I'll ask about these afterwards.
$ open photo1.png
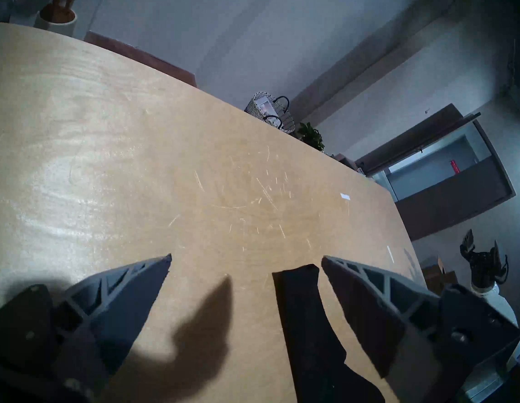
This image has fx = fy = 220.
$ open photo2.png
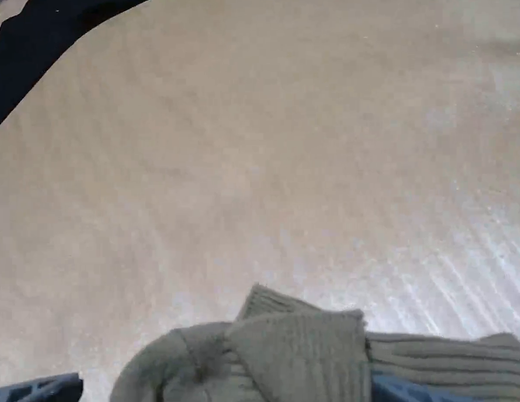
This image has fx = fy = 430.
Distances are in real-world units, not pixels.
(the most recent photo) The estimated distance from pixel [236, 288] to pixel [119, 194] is 0.08 m.
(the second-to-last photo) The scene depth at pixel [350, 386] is 0.22 m.
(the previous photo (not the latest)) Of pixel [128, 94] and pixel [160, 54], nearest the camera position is pixel [128, 94].
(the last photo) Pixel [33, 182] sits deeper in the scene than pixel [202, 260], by 0.05 m.
